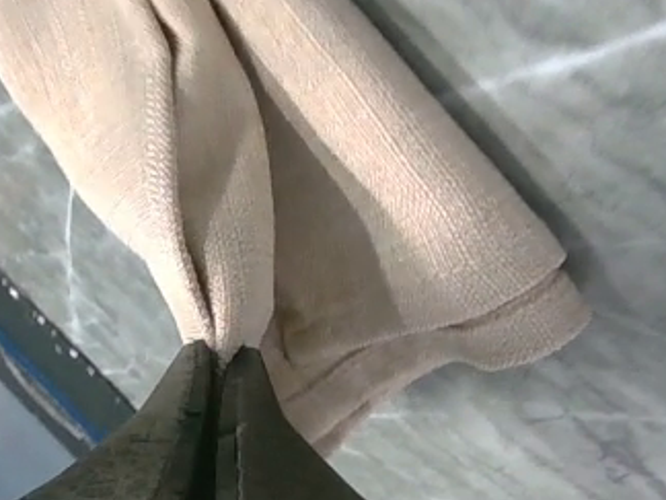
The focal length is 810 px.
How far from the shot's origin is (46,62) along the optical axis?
0.183 m

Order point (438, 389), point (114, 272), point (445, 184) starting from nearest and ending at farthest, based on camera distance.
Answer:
point (445, 184)
point (438, 389)
point (114, 272)

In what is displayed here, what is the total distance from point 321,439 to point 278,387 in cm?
1.9

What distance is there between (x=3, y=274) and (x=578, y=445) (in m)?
0.258

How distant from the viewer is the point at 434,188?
14.2 centimetres

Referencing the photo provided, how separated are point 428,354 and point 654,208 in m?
0.051

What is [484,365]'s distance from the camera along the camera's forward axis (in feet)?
0.520

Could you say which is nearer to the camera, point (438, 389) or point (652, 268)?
point (652, 268)

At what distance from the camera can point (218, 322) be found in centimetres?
13.9

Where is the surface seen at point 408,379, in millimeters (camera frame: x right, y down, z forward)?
(16, 28, 174)

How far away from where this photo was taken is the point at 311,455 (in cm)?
9.3

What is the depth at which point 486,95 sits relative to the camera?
14.2cm

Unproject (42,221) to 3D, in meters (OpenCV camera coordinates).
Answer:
(-0.106, -0.010, 0.286)

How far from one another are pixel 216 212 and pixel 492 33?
0.184 ft

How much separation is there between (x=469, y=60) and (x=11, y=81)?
0.114 metres

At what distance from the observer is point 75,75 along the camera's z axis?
0.180 metres

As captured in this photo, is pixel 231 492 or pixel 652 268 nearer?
pixel 231 492

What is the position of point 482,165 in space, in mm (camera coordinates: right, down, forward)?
(26, -15, 144)

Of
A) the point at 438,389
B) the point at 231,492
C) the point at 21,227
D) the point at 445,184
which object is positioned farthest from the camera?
the point at 21,227

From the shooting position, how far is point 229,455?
0.301ft

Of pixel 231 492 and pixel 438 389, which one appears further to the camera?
pixel 438 389

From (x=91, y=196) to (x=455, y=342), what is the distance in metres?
0.094

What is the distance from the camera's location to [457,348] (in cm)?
15.8
